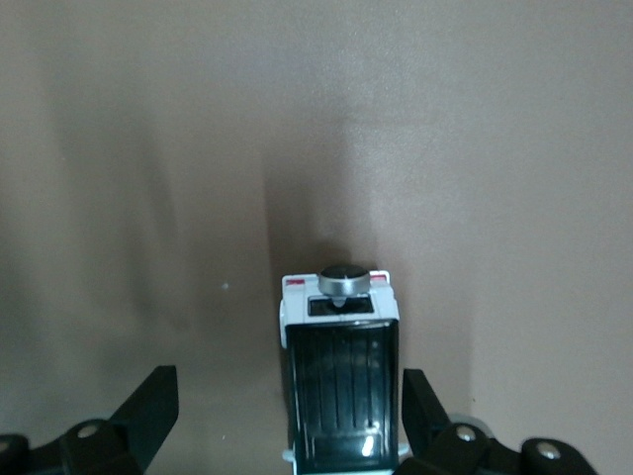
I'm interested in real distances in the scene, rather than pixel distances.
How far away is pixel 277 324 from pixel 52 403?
0.424ft

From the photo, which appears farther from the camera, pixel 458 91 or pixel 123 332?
pixel 123 332

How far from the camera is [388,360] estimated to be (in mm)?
150

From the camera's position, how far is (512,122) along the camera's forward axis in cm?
17.6

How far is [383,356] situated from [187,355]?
0.350 feet

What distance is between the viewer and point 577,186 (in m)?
0.184

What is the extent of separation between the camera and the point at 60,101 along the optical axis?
169 mm

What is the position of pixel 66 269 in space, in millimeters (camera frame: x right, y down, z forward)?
(-124, 15, 186)

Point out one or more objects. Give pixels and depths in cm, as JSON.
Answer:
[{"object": "white jeep toy", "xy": [340, 382], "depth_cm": 15.2}]

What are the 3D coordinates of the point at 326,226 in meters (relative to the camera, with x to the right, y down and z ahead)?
(0.004, -0.006, 0.185)

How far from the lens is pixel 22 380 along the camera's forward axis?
7.84 inches

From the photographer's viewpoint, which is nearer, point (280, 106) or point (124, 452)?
point (124, 452)

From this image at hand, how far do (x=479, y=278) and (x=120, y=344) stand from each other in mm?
187

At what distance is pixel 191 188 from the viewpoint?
179 millimetres

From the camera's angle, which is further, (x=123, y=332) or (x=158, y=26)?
(x=123, y=332)

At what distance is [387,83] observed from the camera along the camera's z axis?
17.1cm

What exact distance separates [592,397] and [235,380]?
7.78 inches

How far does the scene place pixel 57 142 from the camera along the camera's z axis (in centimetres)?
17.3
